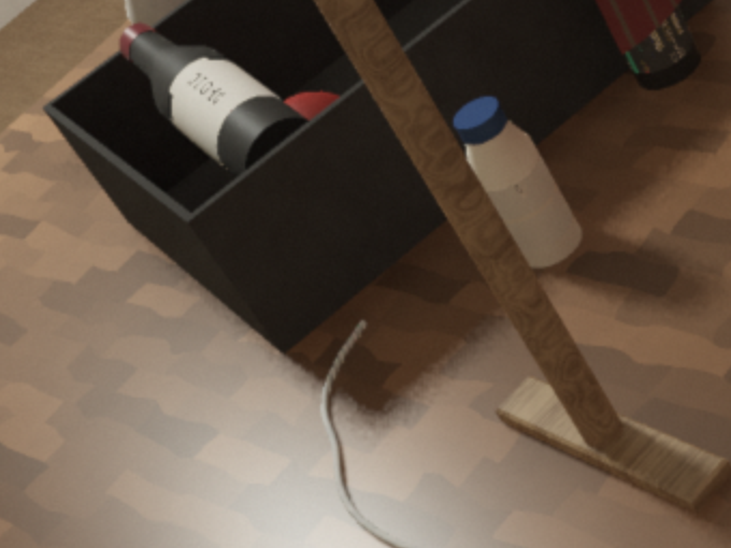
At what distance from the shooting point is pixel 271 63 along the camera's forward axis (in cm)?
140.4

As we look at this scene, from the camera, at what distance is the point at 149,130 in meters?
1.375

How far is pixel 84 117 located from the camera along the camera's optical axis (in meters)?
1.348

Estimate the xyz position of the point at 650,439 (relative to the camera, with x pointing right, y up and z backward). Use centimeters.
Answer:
(14.8, -8.7, -89.7)

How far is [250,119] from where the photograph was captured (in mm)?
1137

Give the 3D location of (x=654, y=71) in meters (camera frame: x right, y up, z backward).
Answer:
(0.195, 0.136, -1.154)

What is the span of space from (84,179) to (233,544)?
1.813 ft

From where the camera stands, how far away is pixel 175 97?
1.205 metres

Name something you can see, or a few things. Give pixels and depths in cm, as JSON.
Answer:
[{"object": "bottle", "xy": [211, 99], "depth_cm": 117.2}]

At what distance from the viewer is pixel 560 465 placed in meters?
0.935

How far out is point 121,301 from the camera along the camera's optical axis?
1307 millimetres

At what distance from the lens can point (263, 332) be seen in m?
1.152
